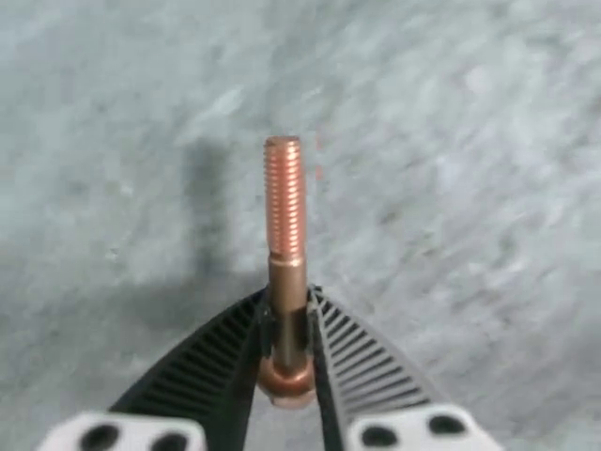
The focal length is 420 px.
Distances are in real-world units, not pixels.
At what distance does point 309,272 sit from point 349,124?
4.9 cm

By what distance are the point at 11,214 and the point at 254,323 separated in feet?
0.264

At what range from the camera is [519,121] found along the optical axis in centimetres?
12.3

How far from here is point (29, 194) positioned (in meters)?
0.122

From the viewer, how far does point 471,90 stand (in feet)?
0.386

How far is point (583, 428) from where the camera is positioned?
183 millimetres

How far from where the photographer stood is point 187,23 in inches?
4.16

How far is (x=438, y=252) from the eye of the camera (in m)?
0.139

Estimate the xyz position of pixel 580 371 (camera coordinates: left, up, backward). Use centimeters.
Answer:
(-11.1, -5.7, -16.7)

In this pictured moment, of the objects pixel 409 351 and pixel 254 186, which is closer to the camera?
pixel 254 186

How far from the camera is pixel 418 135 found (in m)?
0.122

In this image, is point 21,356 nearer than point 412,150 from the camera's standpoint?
No

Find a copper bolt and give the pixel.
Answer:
(285, 202)

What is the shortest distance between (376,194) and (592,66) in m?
0.069

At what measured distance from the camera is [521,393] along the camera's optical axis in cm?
17.0

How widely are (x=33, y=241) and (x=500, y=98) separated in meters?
0.143

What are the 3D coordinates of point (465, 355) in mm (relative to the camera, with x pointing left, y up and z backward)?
(-62, -49, -160)
